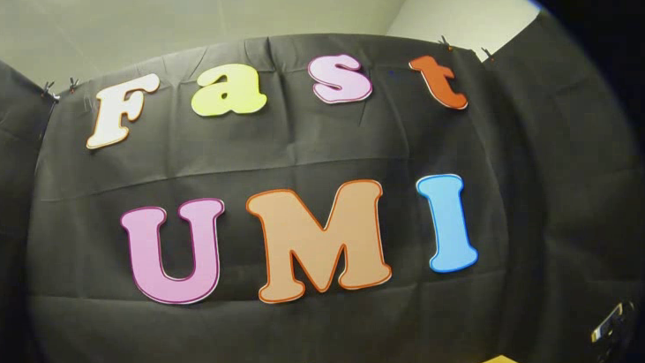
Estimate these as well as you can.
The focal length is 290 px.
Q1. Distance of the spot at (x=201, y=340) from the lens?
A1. 50.5 cm

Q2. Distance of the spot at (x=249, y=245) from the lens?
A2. 59.9 cm

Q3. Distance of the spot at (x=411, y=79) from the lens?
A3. 82.1 cm

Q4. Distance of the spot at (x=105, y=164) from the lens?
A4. 65.3 cm

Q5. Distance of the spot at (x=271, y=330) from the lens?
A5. 53.9 cm

